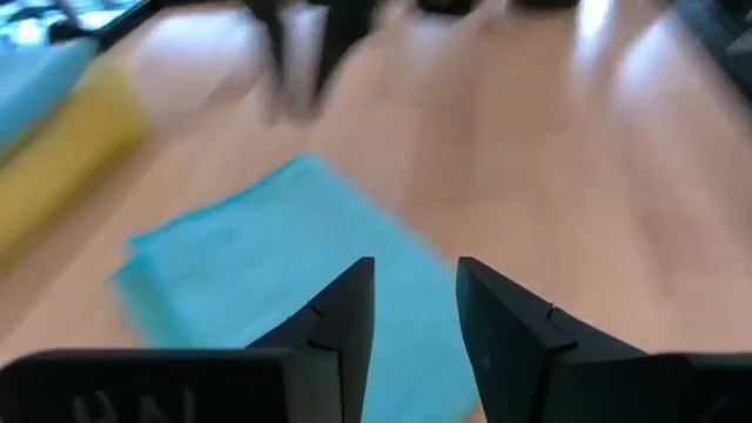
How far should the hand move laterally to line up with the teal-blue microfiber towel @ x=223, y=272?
Left 11.2 cm.
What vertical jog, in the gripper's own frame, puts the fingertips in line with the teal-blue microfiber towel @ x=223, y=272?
Down 6.3 cm.
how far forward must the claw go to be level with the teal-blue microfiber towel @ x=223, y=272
12.2 cm.
